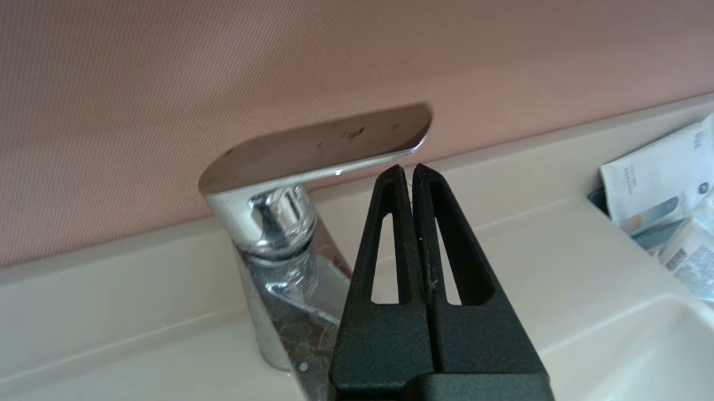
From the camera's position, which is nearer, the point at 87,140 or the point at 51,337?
the point at 87,140

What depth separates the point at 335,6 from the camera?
22.3 cm

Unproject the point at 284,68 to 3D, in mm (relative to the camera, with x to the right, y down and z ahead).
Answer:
(-41, -74, 234)

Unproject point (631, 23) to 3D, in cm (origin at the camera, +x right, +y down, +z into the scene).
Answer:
(21.0, -13.6, 30.6)

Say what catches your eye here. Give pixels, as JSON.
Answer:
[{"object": "faucet", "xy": [294, 174]}]

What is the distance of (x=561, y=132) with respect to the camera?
0.337 meters

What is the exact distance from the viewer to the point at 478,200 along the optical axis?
34.3 cm

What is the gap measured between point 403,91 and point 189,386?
240 millimetres

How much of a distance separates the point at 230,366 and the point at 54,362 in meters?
0.117

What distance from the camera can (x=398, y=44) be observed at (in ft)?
0.824

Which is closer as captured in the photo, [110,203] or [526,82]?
[110,203]

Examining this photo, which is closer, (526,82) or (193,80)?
(193,80)

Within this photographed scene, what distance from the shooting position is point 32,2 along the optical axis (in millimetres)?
176

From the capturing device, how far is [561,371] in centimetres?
31.0

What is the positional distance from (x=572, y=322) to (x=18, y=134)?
36.4cm

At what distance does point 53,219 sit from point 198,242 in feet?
0.258

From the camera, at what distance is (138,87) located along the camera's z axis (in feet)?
0.695

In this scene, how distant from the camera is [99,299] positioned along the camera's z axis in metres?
0.270
